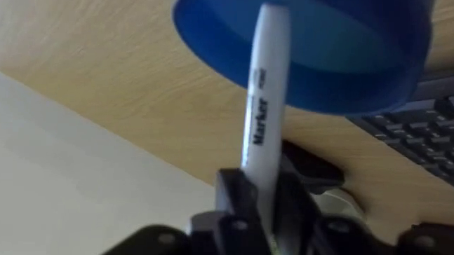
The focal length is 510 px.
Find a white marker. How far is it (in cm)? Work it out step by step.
Position in the image: (266, 92)
Edges: (257, 196), (274, 5)
Size in the image = sqrt((274 - 257)**2 + (196 - 5)**2) = 192 px
Actual size ~ 5.7 cm
Distance from the camera = focal length * actual size / size in the image = 510 * 5.7 / 192 = 15.1 cm
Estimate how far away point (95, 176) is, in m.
1.001
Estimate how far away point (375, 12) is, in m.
0.123
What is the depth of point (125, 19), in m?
0.412
